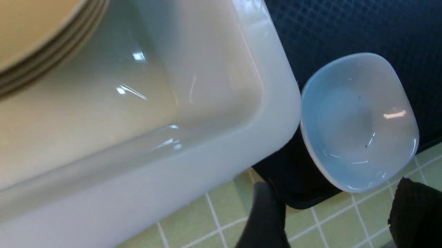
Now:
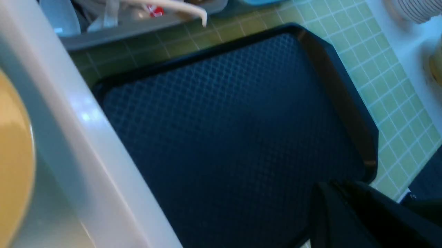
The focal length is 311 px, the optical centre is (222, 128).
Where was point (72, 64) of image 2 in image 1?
out of view
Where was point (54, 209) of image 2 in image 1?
[129, 43]
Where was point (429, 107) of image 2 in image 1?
out of view
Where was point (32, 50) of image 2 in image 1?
out of view
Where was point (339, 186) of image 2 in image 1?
on the gripper
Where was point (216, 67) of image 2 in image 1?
out of view
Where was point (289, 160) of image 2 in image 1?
[409, 52]
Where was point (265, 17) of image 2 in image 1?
out of view
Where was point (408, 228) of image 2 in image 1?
on the gripper
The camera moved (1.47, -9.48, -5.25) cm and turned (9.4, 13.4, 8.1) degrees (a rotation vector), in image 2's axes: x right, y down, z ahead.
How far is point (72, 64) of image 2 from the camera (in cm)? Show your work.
In image 1: out of view, so can't triangulate
Depth by eye ≈ 21.4 cm
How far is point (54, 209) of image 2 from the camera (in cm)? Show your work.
In image 1: (129, 43)
Lens distortion: small
With the camera's turn undone = (129, 43) rotated by (-9.4, -13.4, -8.1) degrees = (38, 110)
Parallax in y = 110 − 209 = -99 px
Pixels from centre = 110 − 128 = -18 px
Depth = (focal length × move down − pixels from centre × move ahead) / parallax = (311 × (-9.48) − (-18) × (-5.25)) / (-99) = (-2948.28 − 94.5) / (-99) = -3042.78 / (-99) = 30.7 cm
